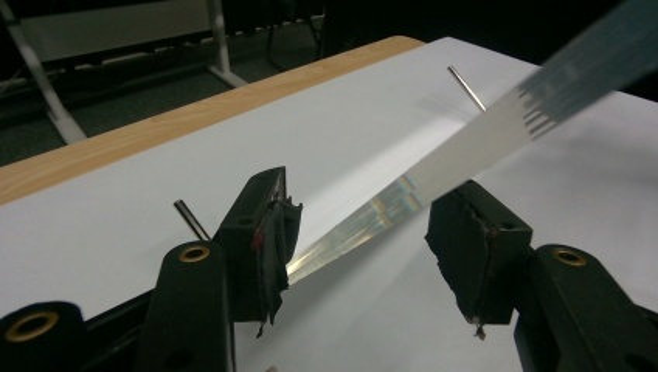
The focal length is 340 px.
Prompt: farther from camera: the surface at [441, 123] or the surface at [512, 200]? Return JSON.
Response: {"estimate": "surface at [441, 123]"}

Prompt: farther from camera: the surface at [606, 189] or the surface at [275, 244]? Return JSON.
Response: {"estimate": "surface at [606, 189]"}

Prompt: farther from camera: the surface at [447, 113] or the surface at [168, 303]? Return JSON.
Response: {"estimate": "surface at [447, 113]"}

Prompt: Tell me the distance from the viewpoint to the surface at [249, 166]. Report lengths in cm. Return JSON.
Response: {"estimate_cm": 28.1}

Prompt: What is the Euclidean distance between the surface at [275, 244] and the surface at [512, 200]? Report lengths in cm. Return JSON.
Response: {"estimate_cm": 24.6}

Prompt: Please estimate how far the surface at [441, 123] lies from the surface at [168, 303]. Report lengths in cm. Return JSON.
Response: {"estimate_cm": 34.6}

